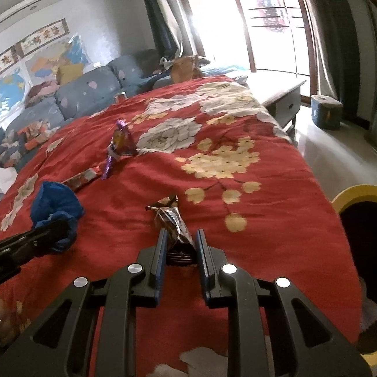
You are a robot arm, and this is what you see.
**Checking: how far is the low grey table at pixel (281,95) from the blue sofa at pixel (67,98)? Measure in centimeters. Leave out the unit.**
243.5

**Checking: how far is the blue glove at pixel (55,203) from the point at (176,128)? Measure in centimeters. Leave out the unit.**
20.7

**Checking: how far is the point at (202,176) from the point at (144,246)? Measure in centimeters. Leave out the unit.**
8.8

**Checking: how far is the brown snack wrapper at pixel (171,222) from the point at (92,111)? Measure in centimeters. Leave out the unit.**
205.7

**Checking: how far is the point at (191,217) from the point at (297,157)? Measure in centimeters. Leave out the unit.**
13.9

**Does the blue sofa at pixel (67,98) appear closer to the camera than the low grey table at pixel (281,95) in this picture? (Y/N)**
N.

